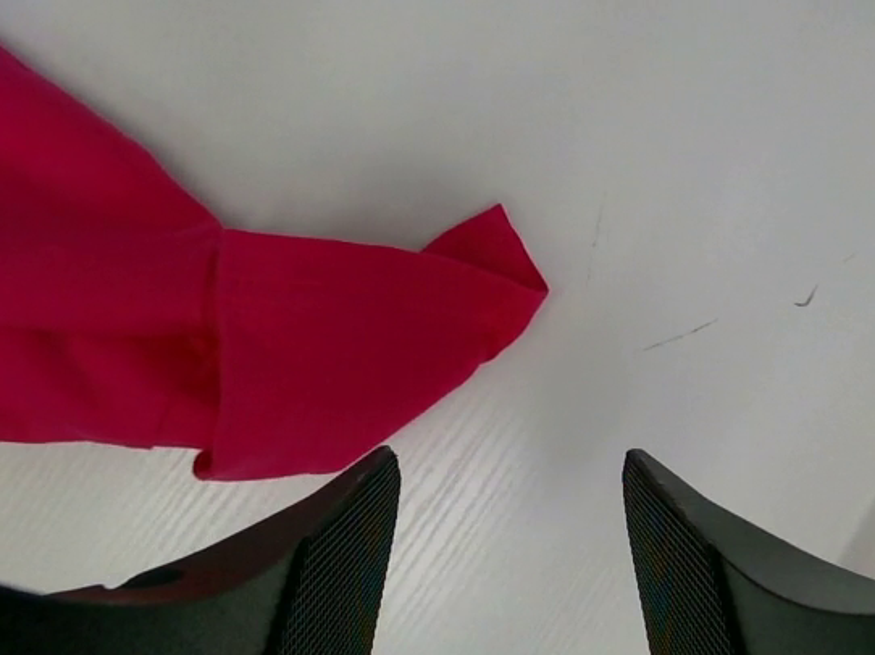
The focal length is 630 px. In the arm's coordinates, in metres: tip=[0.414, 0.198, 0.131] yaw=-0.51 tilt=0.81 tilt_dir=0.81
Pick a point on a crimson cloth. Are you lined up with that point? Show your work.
Crimson cloth: pixel (159, 326)
Where the gripper would land if lowered vertically: (442, 400)
Gap right in the picture ~ -0.093 m
Gap up in the picture ~ 0.031 m
Picture right, in the arm's axes = (cos(yaw), sin(yaw)) = (cos(-0.51), sin(-0.51)) = (0.873, -0.488)
Picture up, in the arm's axes = (-sin(yaw), cos(yaw)) = (0.488, 0.873)
Move = gap right * picture right + gap up * picture up = -0.093 * (0.873, -0.488) + 0.031 * (0.488, 0.873) = (-0.066, 0.072) m
Goal = tip + move = (0.414, 0.198) + (-0.066, 0.072) = (0.348, 0.270) m
Length of the move = sqrt((-0.066)**2 + 0.072**2) = 0.098 m
Lined up (within 0.02 m)? 0.098 >= 0.02, so no
